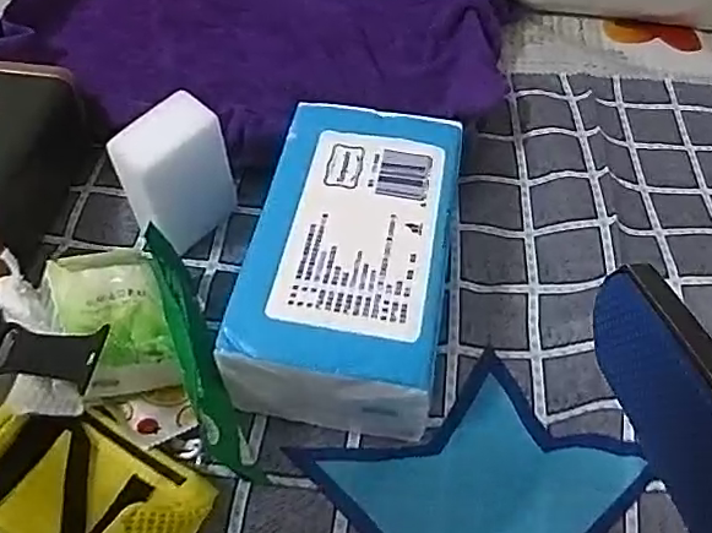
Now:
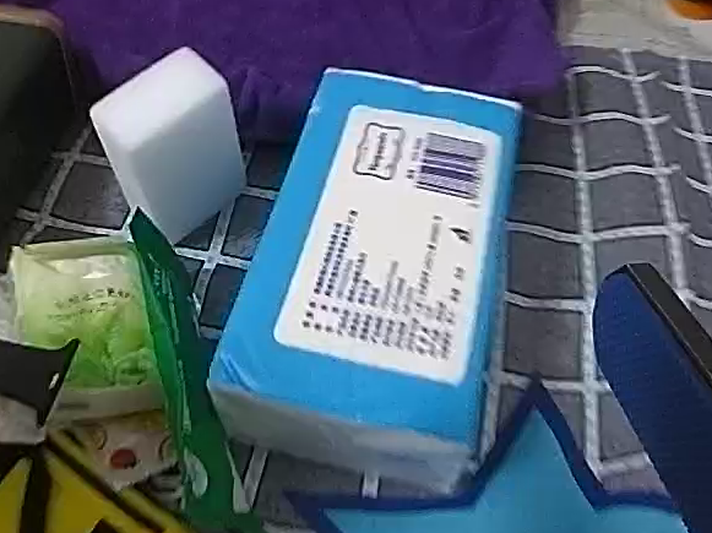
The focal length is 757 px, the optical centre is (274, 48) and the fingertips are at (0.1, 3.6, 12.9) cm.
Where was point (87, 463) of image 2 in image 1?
[119, 431]
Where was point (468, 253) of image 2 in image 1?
[420, 242]
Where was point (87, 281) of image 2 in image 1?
[111, 284]
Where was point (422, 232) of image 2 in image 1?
[381, 227]
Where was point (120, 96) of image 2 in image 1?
[128, 133]
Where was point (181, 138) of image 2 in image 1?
[182, 165]
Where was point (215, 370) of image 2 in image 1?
[219, 345]
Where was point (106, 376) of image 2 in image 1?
[131, 357]
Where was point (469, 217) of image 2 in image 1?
[420, 214]
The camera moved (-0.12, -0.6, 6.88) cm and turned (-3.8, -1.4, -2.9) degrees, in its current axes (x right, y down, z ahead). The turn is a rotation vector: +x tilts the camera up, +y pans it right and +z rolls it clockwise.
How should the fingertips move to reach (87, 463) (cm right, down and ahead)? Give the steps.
In image 1: (119, 431)
Lens distortion: too large to triangulate
Estimated depth: about 23.2 cm
Right of the camera: about -6.6 cm
Down from the camera: about 14.6 cm
From the fingertips = (right, down, depth) - fingertips = (-6.6, 14.6, 23.2) - (0.1, 3.6, 12.9) = (-6.7, 11.0, 10.3) cm
Between the fingers? no
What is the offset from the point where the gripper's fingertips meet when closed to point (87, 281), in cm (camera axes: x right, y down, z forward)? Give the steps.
In image 1: (111, 284)
Lens distortion: large, but it mostly cancels out here
With the camera's turn undone = (111, 284) rotated by (3.8, 1.4, 2.9) degrees = (123, 221)
Shift in y = 221 - 281 = -60 px
Pixels from centre = 221 - 48 = 173 px
Depth = (focal length * move down - pixels from centre * move ahead) / shift = (757 * (-0.6) - 173 * 6.88) / (-60) = (-454.2 - 1190.24) / (-60) = -1644.44 / (-60) = 27.4 cm
Right of the camera: about -7.1 cm
Down from the camera: about 8.9 cm
From the fingertips = (right, down, depth) - fingertips = (-7.1, 8.9, 27.4) - (0.1, 3.6, 12.9) = (-7.2, 5.3, 14.5) cm
Between the fingers? no
